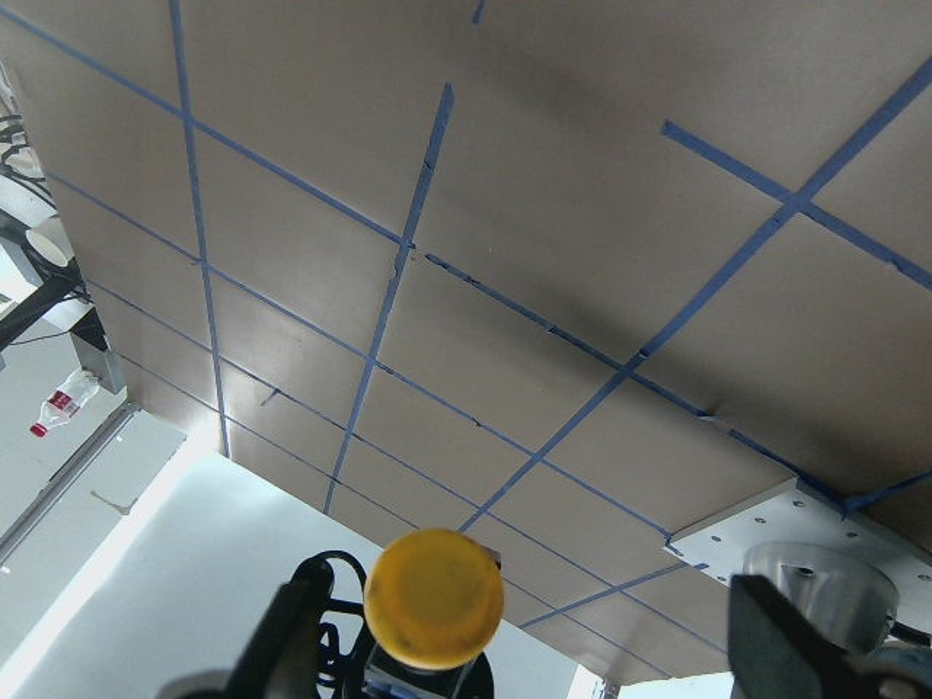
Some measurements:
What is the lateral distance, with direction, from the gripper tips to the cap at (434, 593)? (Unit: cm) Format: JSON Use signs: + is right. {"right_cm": -2.1}
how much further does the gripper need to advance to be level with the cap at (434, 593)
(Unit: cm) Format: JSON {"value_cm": 1.5}
